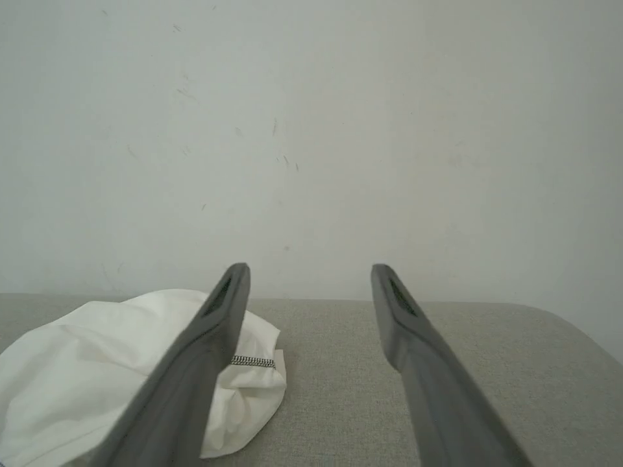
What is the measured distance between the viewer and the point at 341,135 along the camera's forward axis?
0.52 m

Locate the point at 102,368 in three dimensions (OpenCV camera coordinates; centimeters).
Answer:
(-15.7, 10.1, 23.7)

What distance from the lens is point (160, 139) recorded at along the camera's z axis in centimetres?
54.9

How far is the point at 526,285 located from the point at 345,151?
15.97 inches

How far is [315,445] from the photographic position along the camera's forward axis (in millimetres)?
254

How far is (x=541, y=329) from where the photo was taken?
42.4cm

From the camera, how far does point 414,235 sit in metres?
0.56

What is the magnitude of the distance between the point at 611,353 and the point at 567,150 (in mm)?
421

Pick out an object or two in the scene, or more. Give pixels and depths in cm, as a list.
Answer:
- garment (61, 363): 23.5 cm

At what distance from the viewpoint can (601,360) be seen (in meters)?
0.36

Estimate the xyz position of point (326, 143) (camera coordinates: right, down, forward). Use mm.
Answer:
(22, -148, 523)

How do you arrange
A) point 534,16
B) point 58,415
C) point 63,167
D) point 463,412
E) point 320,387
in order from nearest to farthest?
1. point 463,412
2. point 58,415
3. point 320,387
4. point 534,16
5. point 63,167

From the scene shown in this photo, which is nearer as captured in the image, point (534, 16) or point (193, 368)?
point (193, 368)

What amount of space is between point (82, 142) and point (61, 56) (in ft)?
0.46

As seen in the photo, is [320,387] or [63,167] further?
[63,167]

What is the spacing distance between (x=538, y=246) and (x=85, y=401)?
2.116 feet

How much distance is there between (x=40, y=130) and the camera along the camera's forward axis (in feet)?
1.85

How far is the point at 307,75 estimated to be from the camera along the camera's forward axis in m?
0.49
